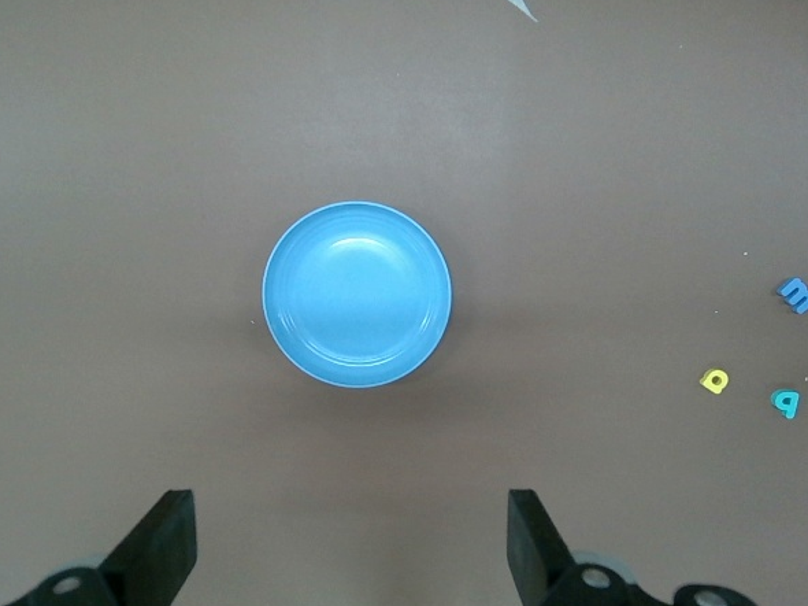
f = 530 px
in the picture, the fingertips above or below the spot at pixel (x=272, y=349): below
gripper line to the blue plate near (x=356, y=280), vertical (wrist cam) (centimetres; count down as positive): -4.8
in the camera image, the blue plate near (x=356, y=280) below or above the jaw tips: above
